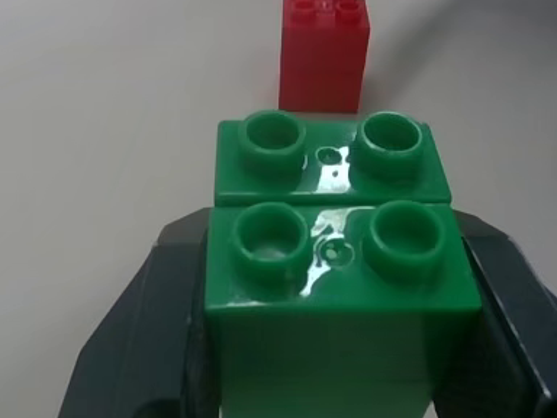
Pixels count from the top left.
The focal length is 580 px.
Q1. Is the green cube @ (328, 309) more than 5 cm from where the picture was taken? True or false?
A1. True.

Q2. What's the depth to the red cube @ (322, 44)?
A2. 20.4 cm.

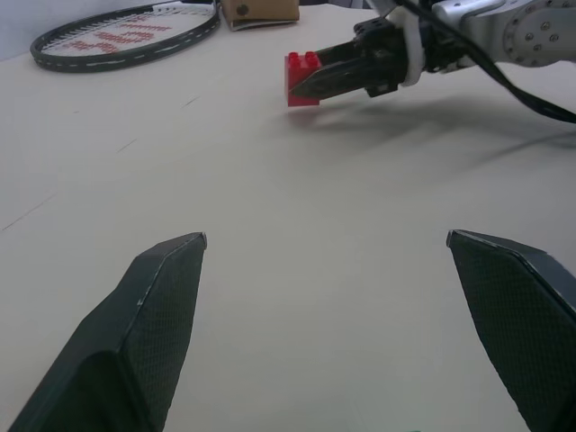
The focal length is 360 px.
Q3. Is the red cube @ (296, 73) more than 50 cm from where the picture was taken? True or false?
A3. False.

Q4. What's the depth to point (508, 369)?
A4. 7.5 cm.

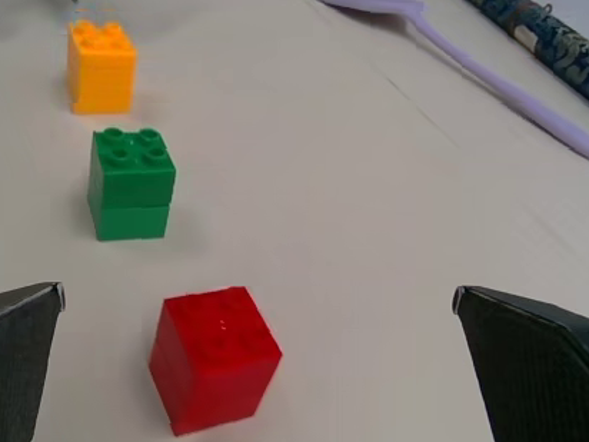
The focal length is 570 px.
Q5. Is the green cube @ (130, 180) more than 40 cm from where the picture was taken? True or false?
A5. False.

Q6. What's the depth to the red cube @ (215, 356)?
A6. 17.1 cm.

